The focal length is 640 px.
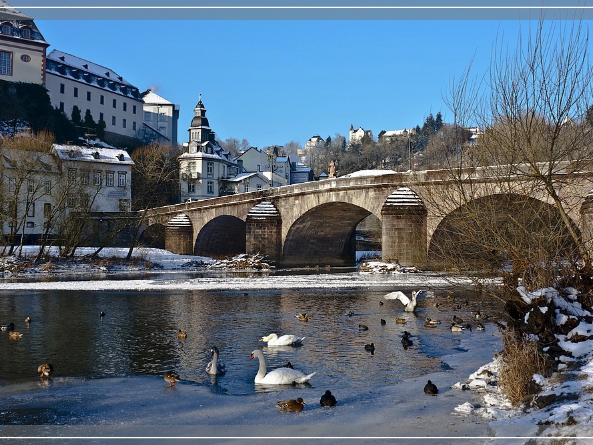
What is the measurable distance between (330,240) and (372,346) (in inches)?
1200

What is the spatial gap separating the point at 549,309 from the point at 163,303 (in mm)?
13525

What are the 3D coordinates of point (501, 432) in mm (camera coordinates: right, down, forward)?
(2092, 2139, 6461)

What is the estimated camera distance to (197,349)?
41.0 feet

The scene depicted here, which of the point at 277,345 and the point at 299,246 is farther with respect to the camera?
the point at 299,246

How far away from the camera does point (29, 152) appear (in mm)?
32585

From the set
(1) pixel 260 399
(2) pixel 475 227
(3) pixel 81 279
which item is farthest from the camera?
(3) pixel 81 279

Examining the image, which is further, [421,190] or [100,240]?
[100,240]

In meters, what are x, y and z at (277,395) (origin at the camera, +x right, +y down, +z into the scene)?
(-0.26, 2.41, 8.85)

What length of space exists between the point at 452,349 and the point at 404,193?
19.5 m

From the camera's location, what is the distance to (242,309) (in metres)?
18.1

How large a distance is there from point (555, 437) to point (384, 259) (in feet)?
84.5

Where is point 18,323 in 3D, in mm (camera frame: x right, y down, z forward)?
(-6777, 2471, 15644)

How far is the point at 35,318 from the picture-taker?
16621 millimetres

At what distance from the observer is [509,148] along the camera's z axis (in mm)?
9546

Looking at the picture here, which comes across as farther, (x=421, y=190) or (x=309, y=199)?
(x=309, y=199)

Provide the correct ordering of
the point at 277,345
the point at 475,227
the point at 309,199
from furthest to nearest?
the point at 309,199, the point at 277,345, the point at 475,227

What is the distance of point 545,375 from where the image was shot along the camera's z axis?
7.94 metres

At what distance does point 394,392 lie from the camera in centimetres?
895

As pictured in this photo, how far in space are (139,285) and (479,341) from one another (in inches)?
643

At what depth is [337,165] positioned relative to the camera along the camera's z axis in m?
76.7

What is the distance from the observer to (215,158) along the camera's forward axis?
7359 centimetres

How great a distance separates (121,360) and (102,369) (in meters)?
0.75
